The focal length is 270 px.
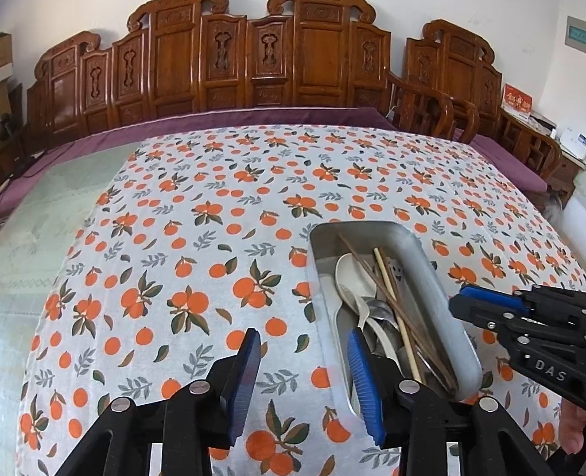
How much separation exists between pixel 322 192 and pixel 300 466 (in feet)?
1.236

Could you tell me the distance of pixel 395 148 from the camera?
1.991 feet

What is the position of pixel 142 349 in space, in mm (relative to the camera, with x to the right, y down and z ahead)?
(-154, 107, 227)

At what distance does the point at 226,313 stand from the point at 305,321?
3.22 inches

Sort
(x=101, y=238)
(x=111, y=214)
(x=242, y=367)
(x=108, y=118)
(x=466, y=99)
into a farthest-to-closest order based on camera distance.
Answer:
(x=466, y=99)
(x=108, y=118)
(x=111, y=214)
(x=101, y=238)
(x=242, y=367)

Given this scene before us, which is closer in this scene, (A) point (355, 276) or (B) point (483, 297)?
(B) point (483, 297)

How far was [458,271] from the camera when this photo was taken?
32.0 centimetres

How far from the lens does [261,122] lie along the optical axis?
3.352 ft

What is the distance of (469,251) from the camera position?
35.0cm

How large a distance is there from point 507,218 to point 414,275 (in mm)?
348

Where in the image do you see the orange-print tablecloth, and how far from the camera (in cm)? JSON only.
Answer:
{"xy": [181, 276], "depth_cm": 29.9}

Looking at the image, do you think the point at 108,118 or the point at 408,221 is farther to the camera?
the point at 108,118

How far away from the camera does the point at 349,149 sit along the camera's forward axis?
0.573m

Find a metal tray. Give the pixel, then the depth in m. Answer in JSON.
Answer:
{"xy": [438, 294], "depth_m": 0.236}

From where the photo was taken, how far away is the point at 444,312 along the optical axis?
224mm

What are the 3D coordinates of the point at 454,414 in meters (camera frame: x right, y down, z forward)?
(0.049, 0.052, 0.059)

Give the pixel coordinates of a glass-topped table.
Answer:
(40, 241)

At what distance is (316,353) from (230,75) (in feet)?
4.209

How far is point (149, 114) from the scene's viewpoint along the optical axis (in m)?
1.134

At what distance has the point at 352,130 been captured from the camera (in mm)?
676
